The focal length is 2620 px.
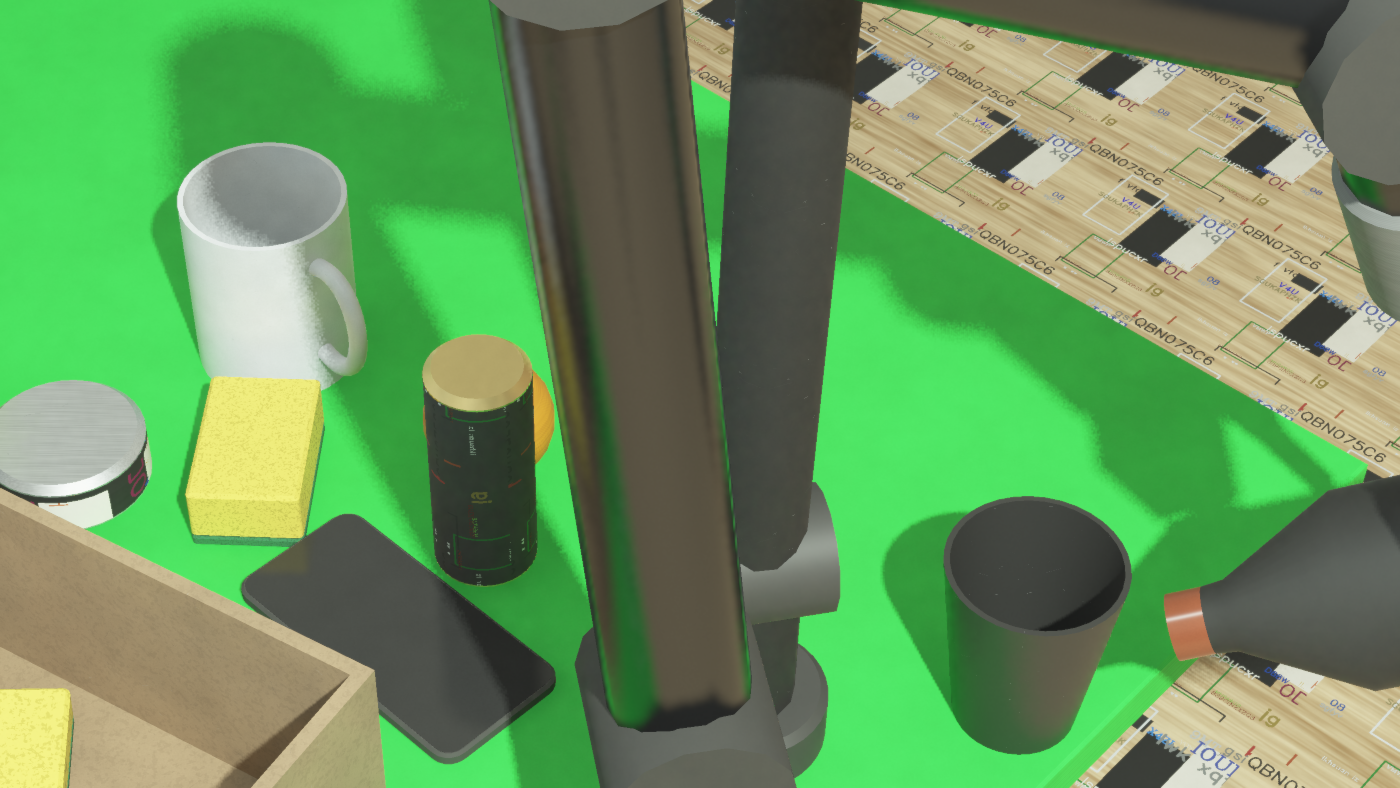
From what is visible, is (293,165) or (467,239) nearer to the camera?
(293,165)

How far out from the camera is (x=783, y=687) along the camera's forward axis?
4.025ft

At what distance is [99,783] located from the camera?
123.8 cm

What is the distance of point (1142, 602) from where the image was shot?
1340 millimetres

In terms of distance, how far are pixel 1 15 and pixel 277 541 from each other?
0.509 meters

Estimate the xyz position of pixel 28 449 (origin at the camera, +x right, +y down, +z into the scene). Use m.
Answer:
(-0.346, 0.029, 1.350)

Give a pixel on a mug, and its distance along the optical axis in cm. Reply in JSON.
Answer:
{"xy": [277, 286], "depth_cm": 137.2}

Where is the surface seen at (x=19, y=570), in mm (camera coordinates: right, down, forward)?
(-321, 83, 1237)

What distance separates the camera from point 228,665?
119.0 cm

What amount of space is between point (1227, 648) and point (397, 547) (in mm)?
439

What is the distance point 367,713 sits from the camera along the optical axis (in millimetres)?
1152

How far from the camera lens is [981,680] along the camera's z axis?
1.231m

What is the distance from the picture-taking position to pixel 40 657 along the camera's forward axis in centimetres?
128.1

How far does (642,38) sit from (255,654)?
477 millimetres

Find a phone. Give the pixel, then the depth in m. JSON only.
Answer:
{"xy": [403, 635], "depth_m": 1.302}

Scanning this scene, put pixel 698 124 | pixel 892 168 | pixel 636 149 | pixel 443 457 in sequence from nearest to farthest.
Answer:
pixel 636 149, pixel 443 457, pixel 698 124, pixel 892 168

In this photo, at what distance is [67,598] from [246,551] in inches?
5.38

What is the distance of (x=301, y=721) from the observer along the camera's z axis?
1187 millimetres
